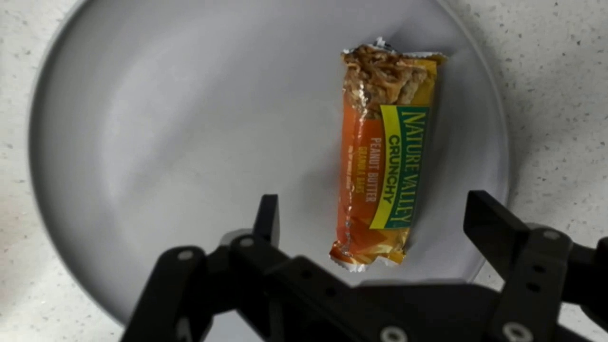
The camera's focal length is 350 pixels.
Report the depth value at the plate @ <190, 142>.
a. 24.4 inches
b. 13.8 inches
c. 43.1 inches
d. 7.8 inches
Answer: d
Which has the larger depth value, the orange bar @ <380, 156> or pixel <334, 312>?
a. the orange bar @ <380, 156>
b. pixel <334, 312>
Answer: a
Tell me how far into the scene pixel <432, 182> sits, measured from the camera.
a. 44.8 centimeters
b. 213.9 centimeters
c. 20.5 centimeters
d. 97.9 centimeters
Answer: c
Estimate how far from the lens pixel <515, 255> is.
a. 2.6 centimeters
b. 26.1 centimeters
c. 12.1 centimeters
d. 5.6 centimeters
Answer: c
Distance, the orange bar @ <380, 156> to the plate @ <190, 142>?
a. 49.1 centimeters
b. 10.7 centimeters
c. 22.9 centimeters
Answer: b
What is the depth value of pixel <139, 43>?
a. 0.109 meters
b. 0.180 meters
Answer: b
